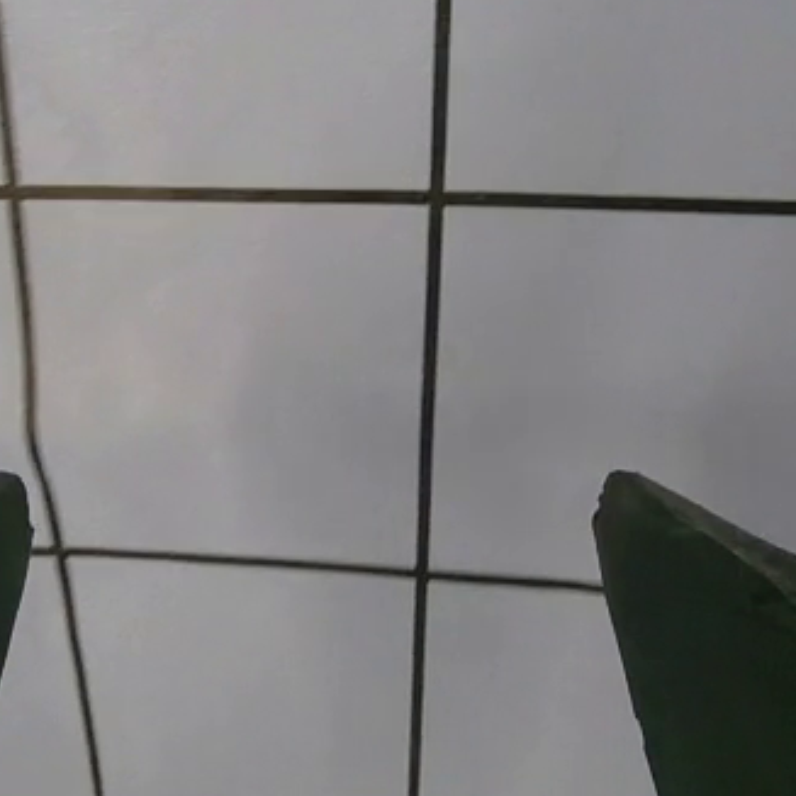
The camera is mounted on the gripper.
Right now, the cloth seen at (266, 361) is 53 mm from the gripper tips.
